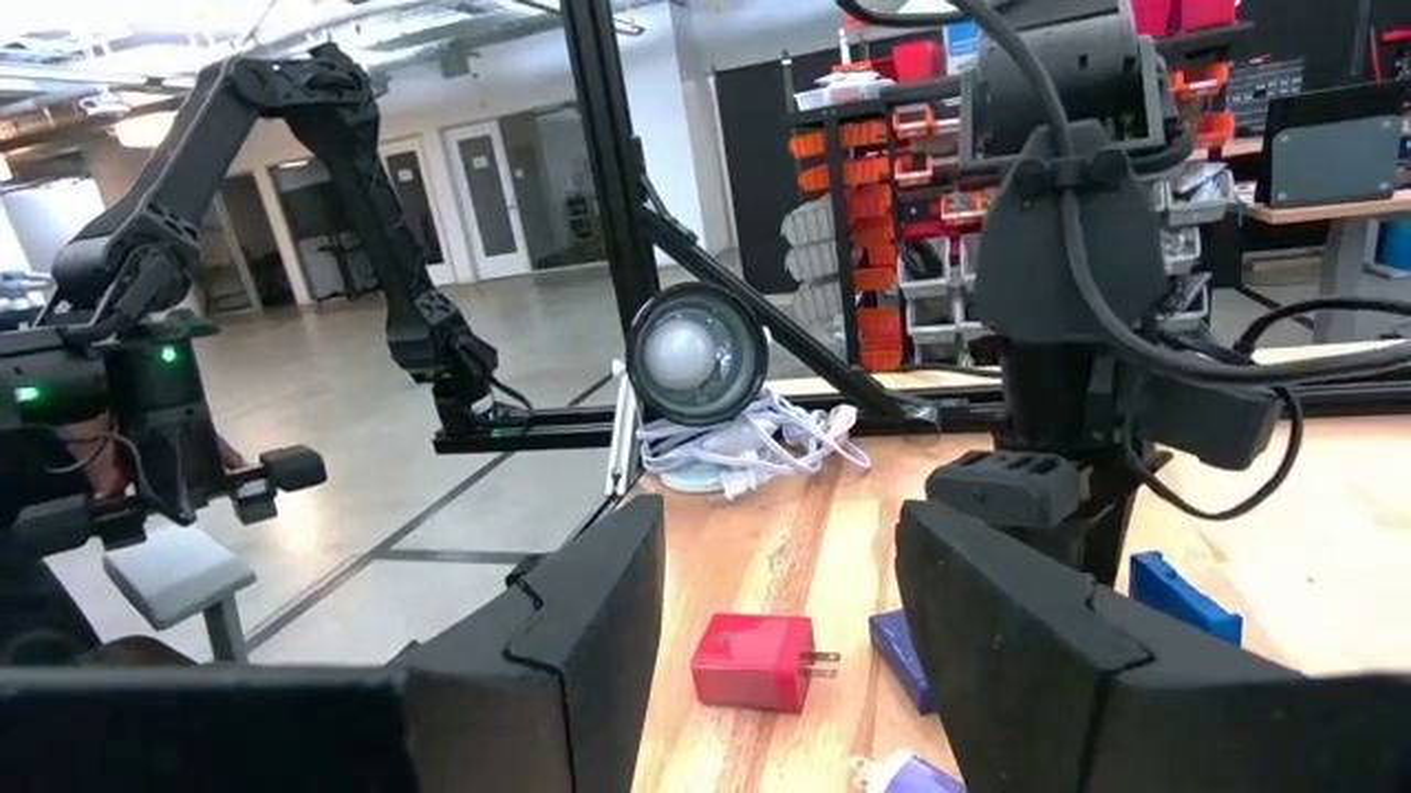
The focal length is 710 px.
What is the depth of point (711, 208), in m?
5.09
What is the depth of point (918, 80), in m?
2.56
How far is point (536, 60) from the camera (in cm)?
503.7
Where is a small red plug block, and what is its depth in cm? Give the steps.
Pixel: (752, 659)
Edges: (693, 659), (812, 665)
Span in pixels = √((812 − 693)² + (665 − 659)²) = 119 px
Actual span ≈ 6.1 cm
Distance = focal length × actual span ÷ span in pixels = 710 × 6.1 ÷ 119 = 36.4 cm
